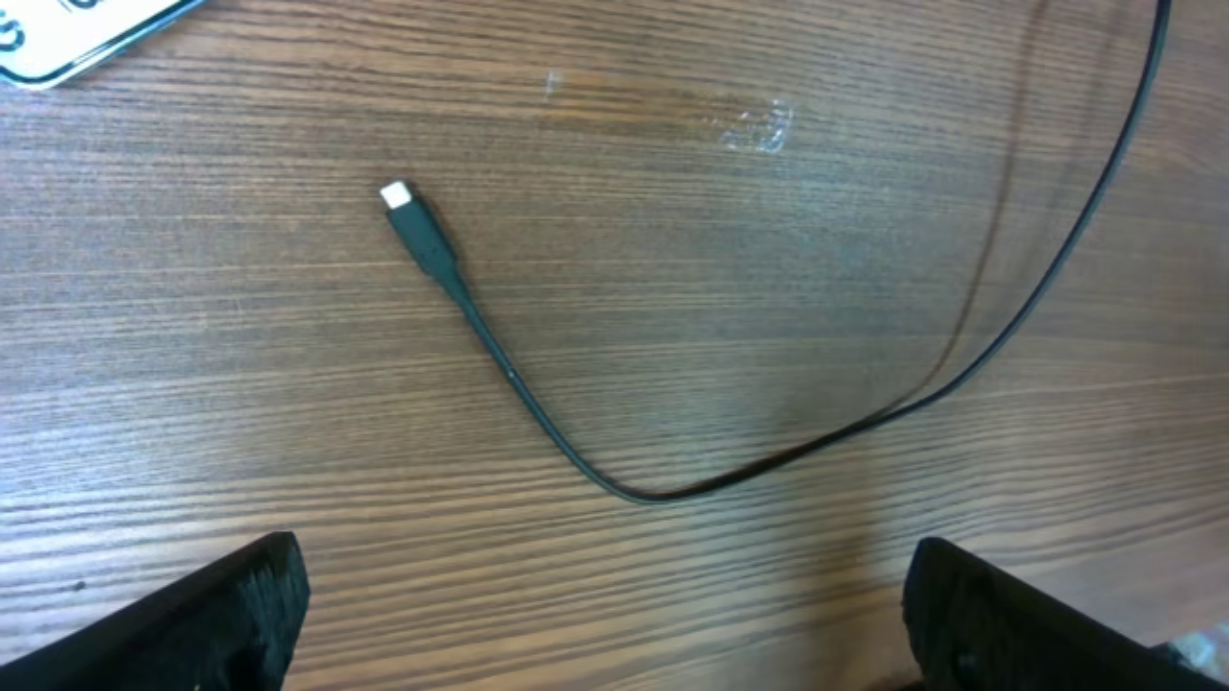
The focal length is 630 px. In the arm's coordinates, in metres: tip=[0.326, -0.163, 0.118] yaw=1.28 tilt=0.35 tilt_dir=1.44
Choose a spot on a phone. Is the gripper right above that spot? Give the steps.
Phone: at (62, 35)
Spot straight below the gripper: (480, 304)
Offset right in the image ≈ -0.092 m
Offset up in the image ≈ 0.078 m
Image right, in the arm's axes = (cos(yaw), sin(yaw)) = (cos(1.28), sin(1.28)) = (0.287, 0.958)
Image up, in the arm's axes = (-sin(yaw), cos(yaw)) = (-0.958, 0.287)
Move = offset right × image right + offset up × image up = -0.092 × (0.287, 0.958) + 0.078 × (-0.958, 0.287) = (-0.101, -0.066) m
New position = tip + move = (0.326, -0.163) + (-0.101, -0.066) = (0.225, -0.229) m
Length of the move = √((-0.101)² + (-0.066)²) = 0.121 m
Lined up (within 0.02 m)? 0.121 ≥ 0.02, so no
